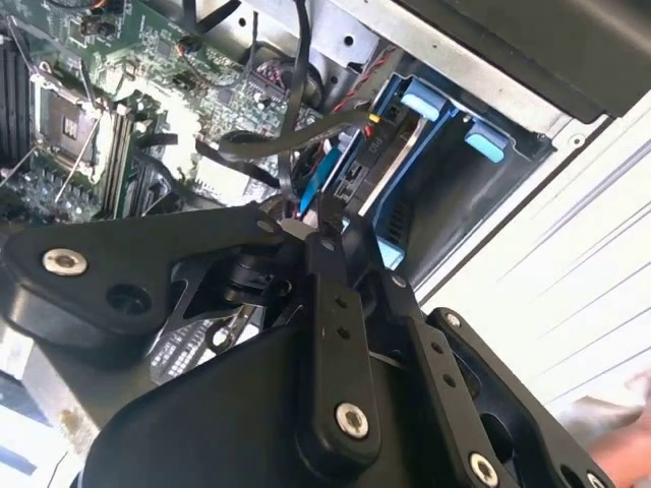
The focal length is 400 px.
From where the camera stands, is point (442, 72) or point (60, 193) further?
point (60, 193)

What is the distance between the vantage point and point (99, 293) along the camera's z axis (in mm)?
67

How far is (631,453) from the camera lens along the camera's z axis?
53.4 cm

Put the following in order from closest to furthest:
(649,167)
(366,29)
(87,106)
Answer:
(366,29)
(649,167)
(87,106)

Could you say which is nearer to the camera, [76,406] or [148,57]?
[76,406]

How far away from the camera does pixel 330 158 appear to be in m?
0.256

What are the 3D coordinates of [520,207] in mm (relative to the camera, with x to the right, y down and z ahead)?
(80, -15, 165)

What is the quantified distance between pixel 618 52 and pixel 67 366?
0.169 m

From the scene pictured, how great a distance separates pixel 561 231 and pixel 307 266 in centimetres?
31.8

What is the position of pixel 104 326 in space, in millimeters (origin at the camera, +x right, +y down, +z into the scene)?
(-35, 13, 63)

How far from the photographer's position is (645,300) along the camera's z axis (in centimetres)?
36.0

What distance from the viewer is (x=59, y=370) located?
6.4 cm

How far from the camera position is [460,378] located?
0.278 ft

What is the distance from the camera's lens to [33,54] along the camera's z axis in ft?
1.146

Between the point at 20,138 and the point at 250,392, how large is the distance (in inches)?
18.23

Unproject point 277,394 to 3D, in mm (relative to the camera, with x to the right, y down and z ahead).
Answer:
(-8, 27, 71)

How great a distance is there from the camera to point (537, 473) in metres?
0.079

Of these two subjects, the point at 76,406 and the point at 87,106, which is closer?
the point at 76,406

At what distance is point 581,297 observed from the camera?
0.376 m

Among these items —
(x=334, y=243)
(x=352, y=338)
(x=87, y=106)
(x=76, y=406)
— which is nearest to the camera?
(x=76, y=406)

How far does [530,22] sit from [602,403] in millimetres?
663

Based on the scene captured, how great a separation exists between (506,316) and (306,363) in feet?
1.277

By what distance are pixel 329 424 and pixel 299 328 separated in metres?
0.029
